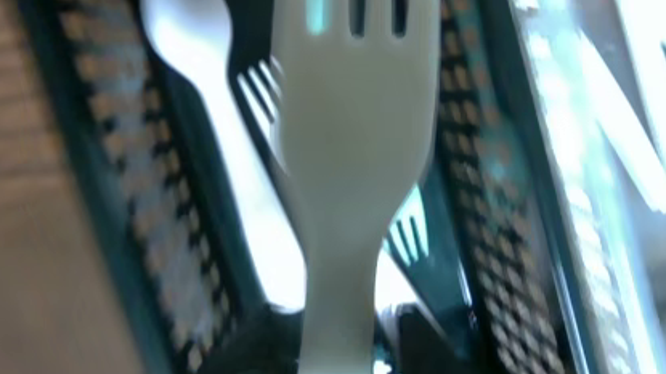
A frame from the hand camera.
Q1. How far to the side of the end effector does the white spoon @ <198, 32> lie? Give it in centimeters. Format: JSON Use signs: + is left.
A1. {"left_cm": 5}

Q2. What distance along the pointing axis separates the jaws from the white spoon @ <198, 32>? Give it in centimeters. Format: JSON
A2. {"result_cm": 13}

